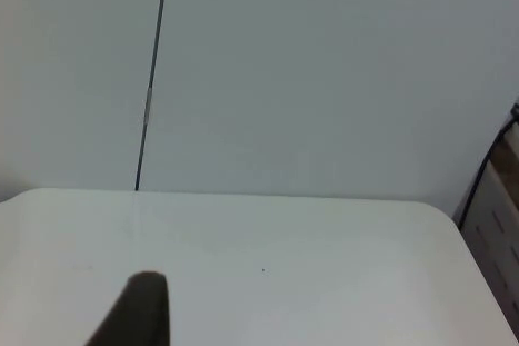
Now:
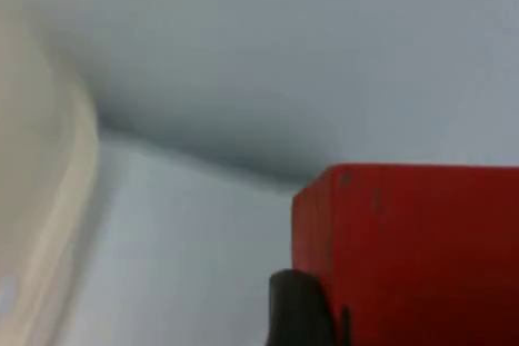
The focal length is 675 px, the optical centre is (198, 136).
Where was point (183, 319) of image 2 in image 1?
out of view
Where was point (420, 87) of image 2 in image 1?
[48, 84]
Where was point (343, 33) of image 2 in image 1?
out of view
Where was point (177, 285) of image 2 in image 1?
out of view
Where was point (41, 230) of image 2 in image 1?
out of view
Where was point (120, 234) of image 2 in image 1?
out of view
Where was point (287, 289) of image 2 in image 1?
on the gripper
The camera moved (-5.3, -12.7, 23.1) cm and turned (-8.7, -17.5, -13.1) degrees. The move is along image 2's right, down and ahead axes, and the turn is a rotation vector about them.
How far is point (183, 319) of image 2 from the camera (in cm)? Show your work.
Same point in image 1: out of view, so can't triangulate
Depth by eye ~ 45.8 cm
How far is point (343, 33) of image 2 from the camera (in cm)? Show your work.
Same point in image 1: out of view, so can't triangulate
Depth by eye ~ 39.5 cm
